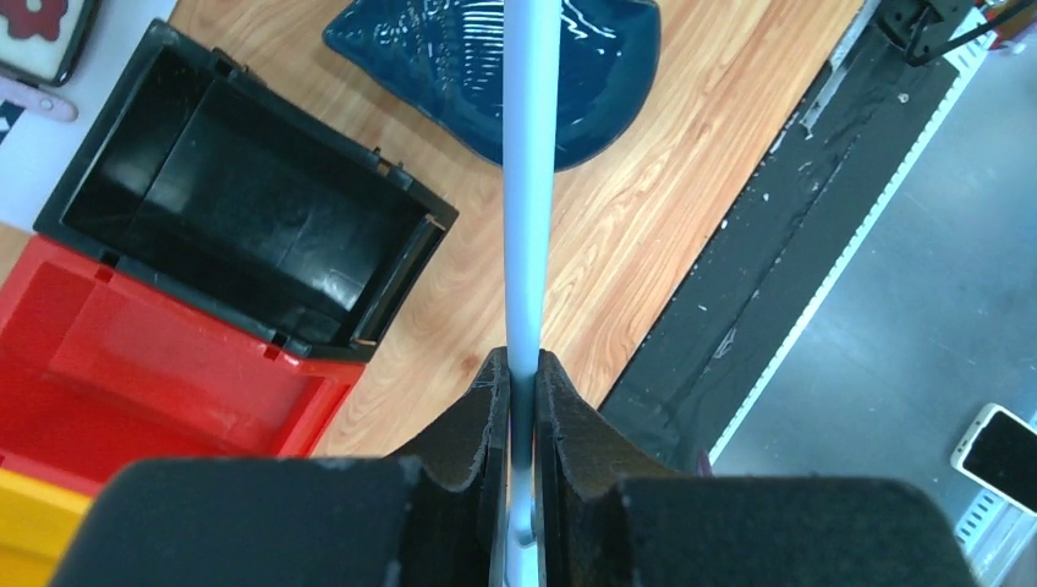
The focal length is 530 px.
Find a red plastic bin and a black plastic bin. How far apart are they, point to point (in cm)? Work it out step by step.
Red plastic bin: pixel (138, 382), depth ≈ 34.9 cm
Black plastic bin: pixel (221, 198), depth ≈ 33.9 cm
Difference in the image plane ≈ 13.5 cm
Depth difference = 34.9 - 33.9 = 1.0 cm
Straight-line distance = √(difference in the image plane² + depth difference²) = √(13.5² + 1.0²) = 13.5 cm
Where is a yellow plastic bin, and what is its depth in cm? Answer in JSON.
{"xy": [27, 550], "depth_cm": 33.8}
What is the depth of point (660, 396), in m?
0.453
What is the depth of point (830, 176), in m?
0.449
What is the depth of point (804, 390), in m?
0.491
